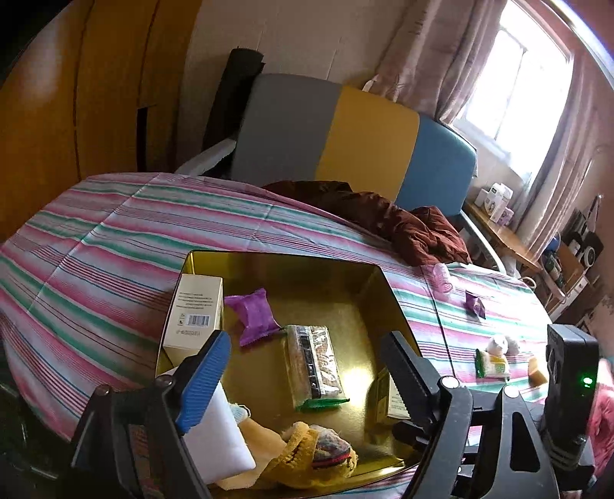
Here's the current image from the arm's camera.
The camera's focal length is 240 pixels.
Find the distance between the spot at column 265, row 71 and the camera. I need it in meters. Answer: Looks like 0.885 m.
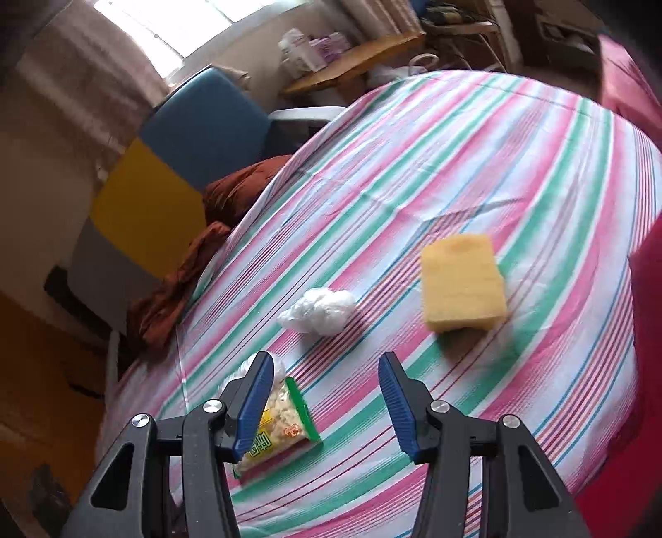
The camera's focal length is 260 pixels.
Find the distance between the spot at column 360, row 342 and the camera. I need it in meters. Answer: Looks like 0.209 m.
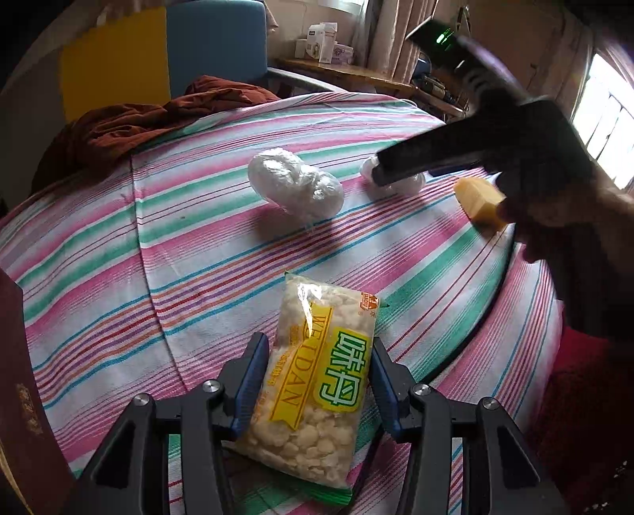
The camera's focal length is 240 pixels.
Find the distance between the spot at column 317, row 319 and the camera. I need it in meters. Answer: Looks like 0.109 m.
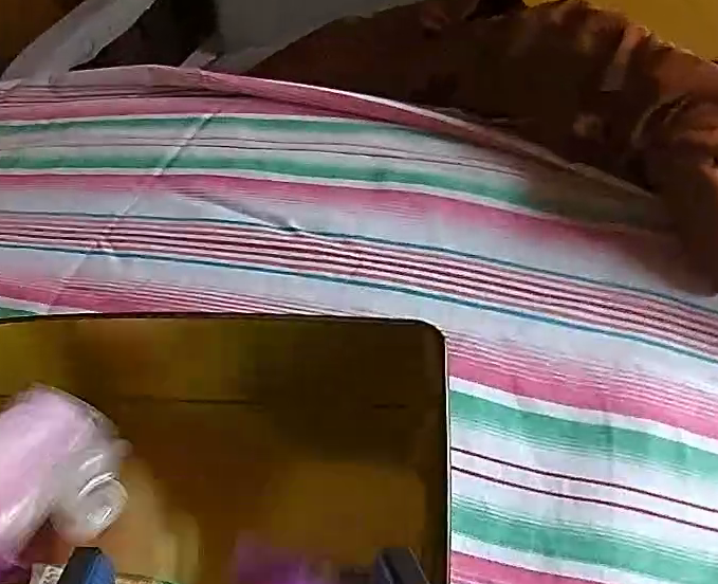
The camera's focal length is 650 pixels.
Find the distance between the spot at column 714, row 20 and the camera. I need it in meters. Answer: Looks like 0.702 m.
